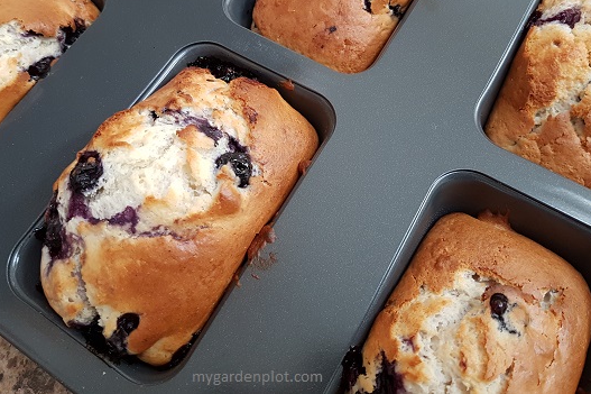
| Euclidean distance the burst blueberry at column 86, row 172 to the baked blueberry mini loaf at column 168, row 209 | 2.8 centimeters |
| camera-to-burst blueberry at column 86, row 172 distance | 26.0 centimeters |
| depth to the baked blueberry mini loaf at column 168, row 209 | 25.5 centimeters |
